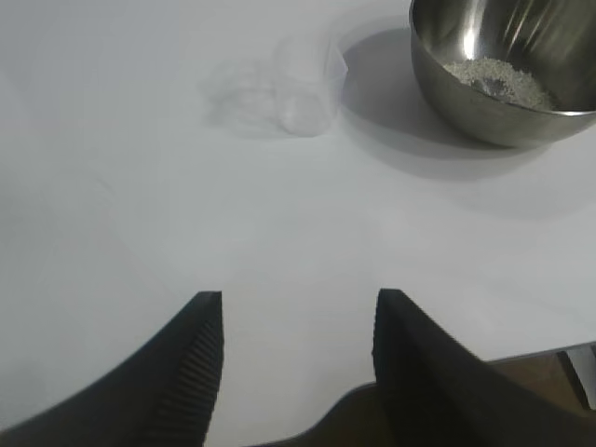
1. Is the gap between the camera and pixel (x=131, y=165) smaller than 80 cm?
Yep
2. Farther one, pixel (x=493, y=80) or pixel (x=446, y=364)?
Pixel (x=493, y=80)
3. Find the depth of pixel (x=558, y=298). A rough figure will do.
39 cm
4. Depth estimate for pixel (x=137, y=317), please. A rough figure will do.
37 cm
